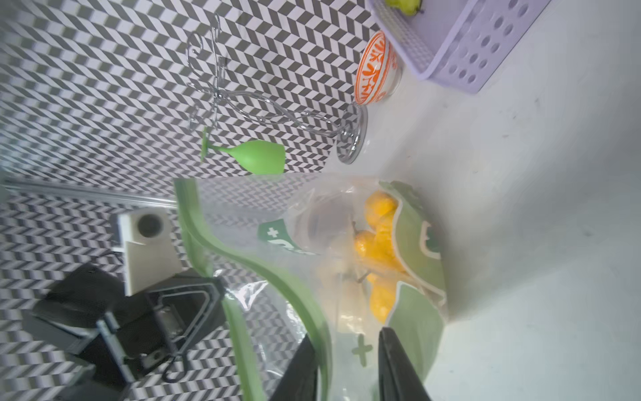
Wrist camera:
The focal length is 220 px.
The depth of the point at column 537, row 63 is 20 cm.
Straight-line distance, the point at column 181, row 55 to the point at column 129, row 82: 15 cm.
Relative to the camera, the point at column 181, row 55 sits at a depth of 50 cm.
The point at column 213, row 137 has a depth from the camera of 68 cm.
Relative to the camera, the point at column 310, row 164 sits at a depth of 81 cm.
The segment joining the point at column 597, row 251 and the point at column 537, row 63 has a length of 15 cm.
